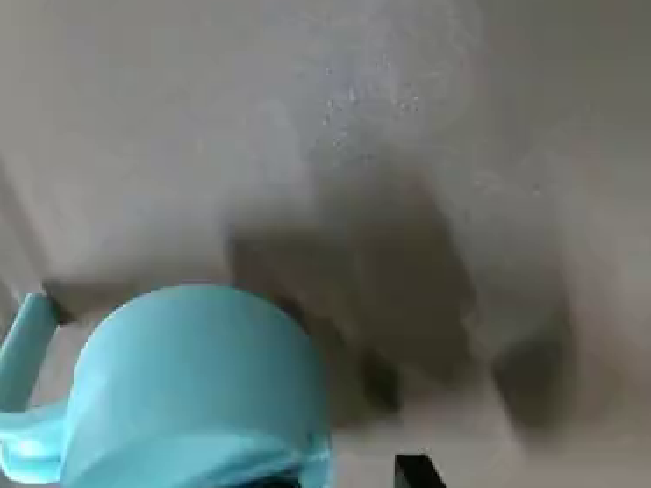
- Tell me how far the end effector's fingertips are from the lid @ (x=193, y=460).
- About 27 millimetres.
